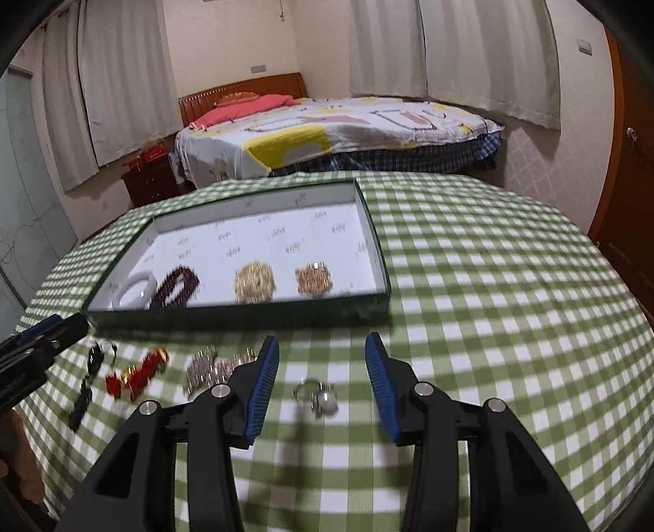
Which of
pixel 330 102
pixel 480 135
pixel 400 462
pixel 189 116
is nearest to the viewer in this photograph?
pixel 400 462

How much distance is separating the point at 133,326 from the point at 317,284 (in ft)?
0.62

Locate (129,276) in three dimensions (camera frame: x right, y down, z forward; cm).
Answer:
(-27.6, 1.1, 27.5)

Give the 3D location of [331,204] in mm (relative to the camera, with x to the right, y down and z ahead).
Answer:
(6, -83, 340)

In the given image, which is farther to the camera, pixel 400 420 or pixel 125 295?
pixel 125 295

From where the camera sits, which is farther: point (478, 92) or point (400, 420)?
point (478, 92)

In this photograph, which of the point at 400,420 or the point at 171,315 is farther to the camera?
the point at 171,315

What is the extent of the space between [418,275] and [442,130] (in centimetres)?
93.3

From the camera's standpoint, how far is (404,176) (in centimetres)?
47.3

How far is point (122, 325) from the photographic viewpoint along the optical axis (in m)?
0.19

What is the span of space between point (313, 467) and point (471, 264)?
0.23 meters

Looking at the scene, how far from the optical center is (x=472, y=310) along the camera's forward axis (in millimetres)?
183

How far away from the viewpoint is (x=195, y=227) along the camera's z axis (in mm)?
349

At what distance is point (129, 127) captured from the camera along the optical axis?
4.924 feet

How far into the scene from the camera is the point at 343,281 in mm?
225

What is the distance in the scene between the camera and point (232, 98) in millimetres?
1773

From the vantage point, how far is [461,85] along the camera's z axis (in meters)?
1.06

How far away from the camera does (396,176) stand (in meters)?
0.47

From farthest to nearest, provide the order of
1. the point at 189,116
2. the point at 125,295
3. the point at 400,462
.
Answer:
1. the point at 189,116
2. the point at 125,295
3. the point at 400,462

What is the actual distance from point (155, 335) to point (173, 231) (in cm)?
22.0

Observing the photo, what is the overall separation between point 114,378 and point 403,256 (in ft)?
0.98

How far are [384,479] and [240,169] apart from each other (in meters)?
0.61

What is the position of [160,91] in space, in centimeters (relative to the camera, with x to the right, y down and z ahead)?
(-147.7, -161.1, 149.8)
